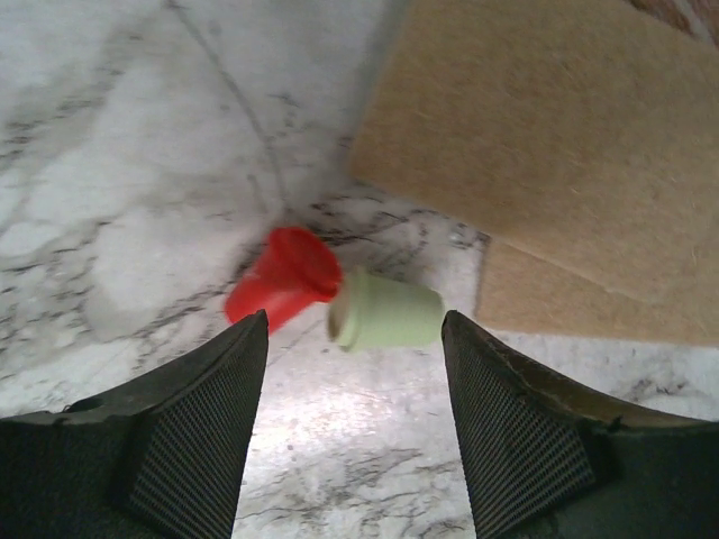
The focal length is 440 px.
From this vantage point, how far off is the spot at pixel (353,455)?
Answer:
I'd estimate 0.221 metres.
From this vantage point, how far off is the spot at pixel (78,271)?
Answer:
I'd estimate 0.191 metres.
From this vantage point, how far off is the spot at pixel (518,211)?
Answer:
I'd estimate 0.182 metres.
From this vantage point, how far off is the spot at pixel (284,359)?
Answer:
I'd estimate 0.207 metres.
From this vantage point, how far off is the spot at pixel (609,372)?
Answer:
I'd estimate 0.222 metres.
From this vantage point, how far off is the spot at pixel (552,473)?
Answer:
I'd estimate 0.069 metres.
